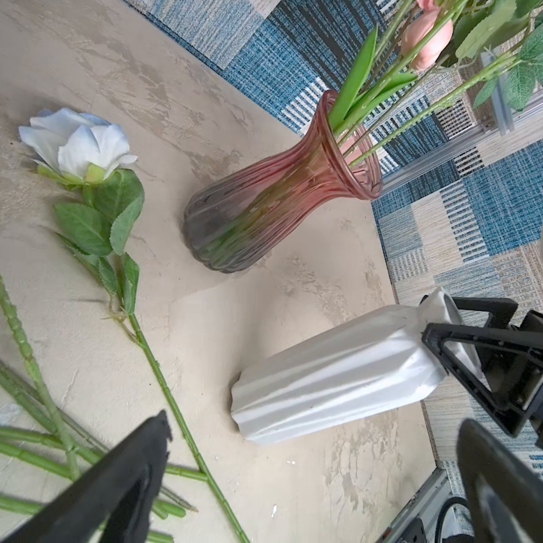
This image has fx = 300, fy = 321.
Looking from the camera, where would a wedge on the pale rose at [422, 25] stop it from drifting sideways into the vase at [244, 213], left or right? Left
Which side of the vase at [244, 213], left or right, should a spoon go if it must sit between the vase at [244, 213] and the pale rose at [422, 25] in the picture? Right
